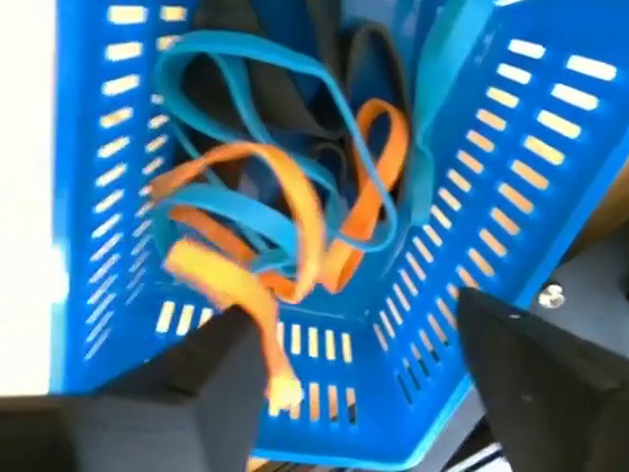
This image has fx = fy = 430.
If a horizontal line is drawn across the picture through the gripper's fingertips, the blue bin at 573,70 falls above it.
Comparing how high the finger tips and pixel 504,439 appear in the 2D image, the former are higher.
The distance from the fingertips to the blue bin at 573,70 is 7.7 cm.
